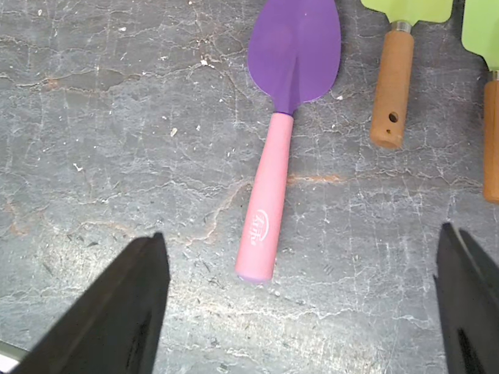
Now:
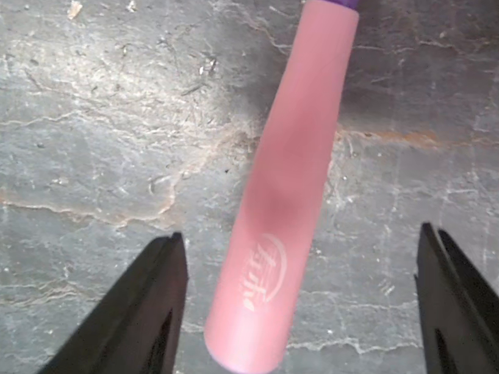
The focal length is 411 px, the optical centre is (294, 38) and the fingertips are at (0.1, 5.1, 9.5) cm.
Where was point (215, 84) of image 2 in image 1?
[234, 160]
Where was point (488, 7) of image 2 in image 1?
[350, 112]
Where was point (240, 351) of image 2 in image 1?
[251, 266]
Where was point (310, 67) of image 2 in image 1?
[273, 141]
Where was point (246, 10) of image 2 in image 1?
[247, 124]
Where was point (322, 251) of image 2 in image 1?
[292, 248]
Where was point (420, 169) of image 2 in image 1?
[334, 195]
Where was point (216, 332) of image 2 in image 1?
[240, 260]
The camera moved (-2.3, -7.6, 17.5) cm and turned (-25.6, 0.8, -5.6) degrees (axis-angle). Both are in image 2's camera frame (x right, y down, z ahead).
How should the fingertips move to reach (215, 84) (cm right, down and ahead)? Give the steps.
In image 1: (234, 160)
Lens distortion: small, but non-square pixels can throw off triangulation
Depth ≈ 14.2 cm
Right of the camera = (x - centre x) × depth / focal length = (215 - 294) × 14.2 / 411 = -2.7 cm
Down from the camera = (y - centre y) × depth / focal length = (84 - 38) × 14.2 / 411 = 1.6 cm
From the fingertips = (right, down, depth) - fingertips = (-2.7, 1.6, 14.2) - (0.1, 5.1, 9.5) = (-2.8, -3.5, 4.7) cm
Would the fingertips close on that exact spot? no
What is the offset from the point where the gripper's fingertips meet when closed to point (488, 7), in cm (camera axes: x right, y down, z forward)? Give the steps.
In image 1: (350, 112)
Lens distortion: small
Corrected for the turn = (350, 112) rotated by (25.6, -0.8, 5.6) degrees = (347, -70)
Disparity in x = 347 - 488 = -141 px
Pixels from centre = 347 - 294 = 53 px
Depth = (focal length × move right - pixels from centre × move ahead) / disparity = (411 × (-2.3) - 53 × 17.5) / (-141) = (-945.3 - 927.5) / (-141) = -1872.8 / (-141) = 13.3 cm
Right of the camera = (x - centre x) × depth / focal length = (488 - 294) × 13.3 / 411 = 6.3 cm
Down from the camera = (y - centre y) × depth / focal length = (7 - 38) × 13.3 / 411 = -1.0 cm
From the fingertips = (right, down, depth) - fingertips = (6.3, -1.0, 13.3) - (0.1, 5.1, 9.5) = (6.2, -6.1, 3.8) cm
Would the fingertips close on that exact spot? no
